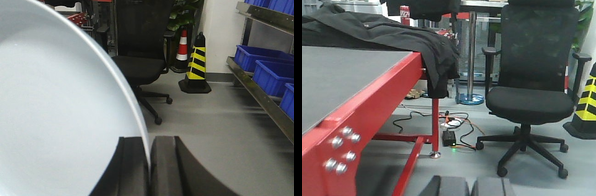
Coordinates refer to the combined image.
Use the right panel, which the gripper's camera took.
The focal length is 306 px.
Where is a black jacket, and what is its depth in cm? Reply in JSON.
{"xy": [383, 31], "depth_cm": 132.8}
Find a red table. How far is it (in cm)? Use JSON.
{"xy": [359, 114], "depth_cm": 63.3}
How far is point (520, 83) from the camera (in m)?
2.050
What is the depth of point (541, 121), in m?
1.675
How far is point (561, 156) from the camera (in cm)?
212.3
